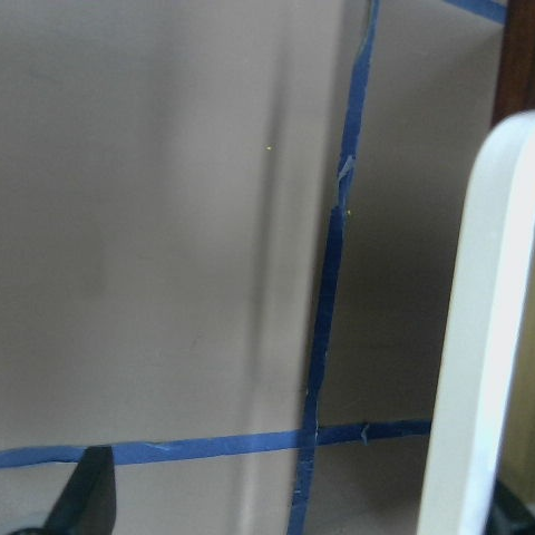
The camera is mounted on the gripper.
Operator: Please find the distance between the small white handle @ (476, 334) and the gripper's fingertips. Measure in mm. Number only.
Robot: 78
